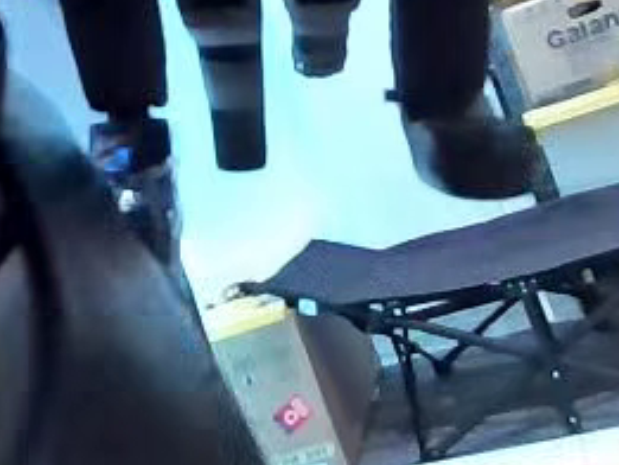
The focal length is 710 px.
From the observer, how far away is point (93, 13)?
0.12 meters

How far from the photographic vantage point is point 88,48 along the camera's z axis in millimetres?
125

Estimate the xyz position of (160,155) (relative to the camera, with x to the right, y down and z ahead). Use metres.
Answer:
(-0.026, -0.013, 0.126)

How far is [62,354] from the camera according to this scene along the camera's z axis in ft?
0.21

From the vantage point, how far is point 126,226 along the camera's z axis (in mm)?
82

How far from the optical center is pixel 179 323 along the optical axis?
0.08 m

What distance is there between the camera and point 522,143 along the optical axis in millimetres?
129

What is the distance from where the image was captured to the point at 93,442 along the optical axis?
0.07 m

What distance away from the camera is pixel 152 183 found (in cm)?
11.6

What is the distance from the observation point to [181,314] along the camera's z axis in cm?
8.4

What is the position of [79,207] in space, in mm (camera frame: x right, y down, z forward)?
(-24, -2, 74)
